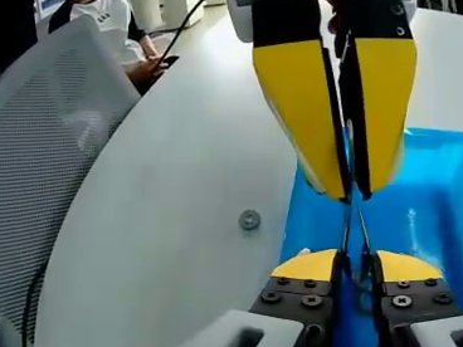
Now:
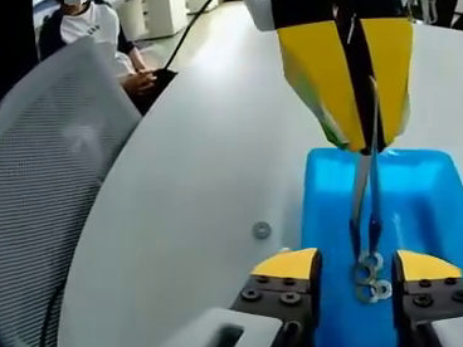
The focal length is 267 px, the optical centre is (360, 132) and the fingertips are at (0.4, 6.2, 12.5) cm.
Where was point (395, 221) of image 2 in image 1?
[410, 217]
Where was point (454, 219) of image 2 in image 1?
out of view
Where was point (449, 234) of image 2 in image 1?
out of view
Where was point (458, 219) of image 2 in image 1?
out of view
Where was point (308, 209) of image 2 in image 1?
[297, 201]
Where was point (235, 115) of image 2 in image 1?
[235, 98]
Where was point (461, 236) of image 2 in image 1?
out of view
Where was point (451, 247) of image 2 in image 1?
out of view
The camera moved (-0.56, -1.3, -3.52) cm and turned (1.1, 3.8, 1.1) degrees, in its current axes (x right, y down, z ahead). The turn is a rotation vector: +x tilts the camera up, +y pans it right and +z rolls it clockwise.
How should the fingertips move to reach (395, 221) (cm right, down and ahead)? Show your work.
In image 1: (410, 217)
Lens distortion: small
Without the rotation = (410, 217) rotated by (-1.1, -3.8, -1.1) degrees = (394, 221)
Parallax in x = 394 - 395 = -1 px, too small to triangulate
Depth ≈ 22.3 cm
Right of the camera ≈ 3.1 cm
Down from the camera ≈ 7.9 cm
From the fingertips = (right, down, depth) - fingertips = (3.1, 7.9, 22.3) - (0.4, 6.2, 12.5) = (2.7, 1.7, 9.8) cm
If I closed now, would that point be between the fingertips? no
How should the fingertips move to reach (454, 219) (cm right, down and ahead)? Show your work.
In image 1: out of view, so can't triangulate
Depth ≈ 19.5 cm
Right of the camera ≈ 7.6 cm
Down from the camera ≈ 7.0 cm
From the fingertips = (right, down, depth) - fingertips = (7.6, 7.0, 19.5) - (0.4, 6.2, 12.5) = (7.2, 0.8, 7.0) cm
If I closed now, would that point be between the fingertips? no
